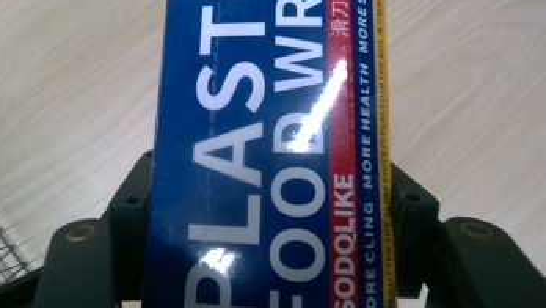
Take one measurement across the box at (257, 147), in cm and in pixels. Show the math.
Real size ≈ 4.9 cm
Edges: (156, 147), (386, 147)
Size in pixels = 386 − 156 = 230 px
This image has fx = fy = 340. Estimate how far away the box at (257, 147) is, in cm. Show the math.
Depth = focal length × real size / size in pixels = 340 × 4.9 / 230 = 7.2 cm
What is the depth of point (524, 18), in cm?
24.7
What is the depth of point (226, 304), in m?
0.068
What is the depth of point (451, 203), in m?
0.230
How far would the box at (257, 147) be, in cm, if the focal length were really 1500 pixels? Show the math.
Depth = focal length × real size / size in pixels = 1500 × 4.9 / 230 = 32.0 cm
